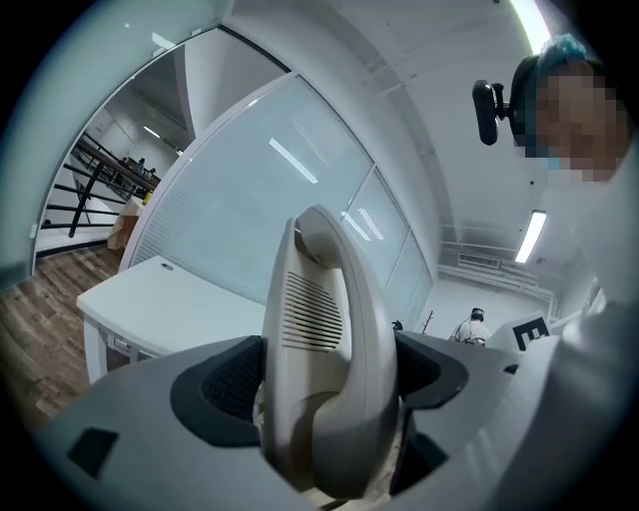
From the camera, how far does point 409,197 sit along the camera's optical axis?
1.75 metres

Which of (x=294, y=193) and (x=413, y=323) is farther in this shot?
(x=413, y=323)

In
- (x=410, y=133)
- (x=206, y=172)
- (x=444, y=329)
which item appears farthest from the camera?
(x=444, y=329)

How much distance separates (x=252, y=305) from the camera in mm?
804

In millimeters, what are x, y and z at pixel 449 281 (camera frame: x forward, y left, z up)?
(2891, -3017, -590)

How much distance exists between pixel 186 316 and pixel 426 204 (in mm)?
3002

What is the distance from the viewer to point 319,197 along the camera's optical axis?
3.373 ft

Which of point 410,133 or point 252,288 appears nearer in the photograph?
point 252,288

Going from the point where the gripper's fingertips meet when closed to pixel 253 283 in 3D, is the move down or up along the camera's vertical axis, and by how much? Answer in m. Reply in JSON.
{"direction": "down", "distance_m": 0.113}

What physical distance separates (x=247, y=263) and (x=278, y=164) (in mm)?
640

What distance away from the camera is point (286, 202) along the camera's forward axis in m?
0.90

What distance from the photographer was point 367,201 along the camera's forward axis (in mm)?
1321

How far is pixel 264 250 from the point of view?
0.88 metres

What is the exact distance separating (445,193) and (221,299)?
3.30 m

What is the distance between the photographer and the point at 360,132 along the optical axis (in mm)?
1138

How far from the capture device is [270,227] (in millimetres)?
875

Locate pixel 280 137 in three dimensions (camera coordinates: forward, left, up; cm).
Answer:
(79.5, 26.3, 76.5)

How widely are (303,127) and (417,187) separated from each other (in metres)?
1.85

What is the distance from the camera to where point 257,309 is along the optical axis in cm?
79.4

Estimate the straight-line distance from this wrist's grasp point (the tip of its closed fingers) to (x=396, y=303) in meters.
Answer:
2.26

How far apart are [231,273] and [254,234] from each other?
267mm

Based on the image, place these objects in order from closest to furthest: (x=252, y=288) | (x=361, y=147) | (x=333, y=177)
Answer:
(x=252, y=288)
(x=333, y=177)
(x=361, y=147)

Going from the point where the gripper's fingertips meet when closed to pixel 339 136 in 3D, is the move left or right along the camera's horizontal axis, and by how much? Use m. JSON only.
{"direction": "right", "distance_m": 0.144}

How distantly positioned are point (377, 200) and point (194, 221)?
4.909 feet

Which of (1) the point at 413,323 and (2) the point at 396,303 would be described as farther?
(1) the point at 413,323

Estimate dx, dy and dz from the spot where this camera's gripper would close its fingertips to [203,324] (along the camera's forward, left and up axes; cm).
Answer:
(31.4, 42.3, -18.6)

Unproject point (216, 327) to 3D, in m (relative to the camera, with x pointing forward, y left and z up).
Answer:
(0.459, 0.387, -0.262)
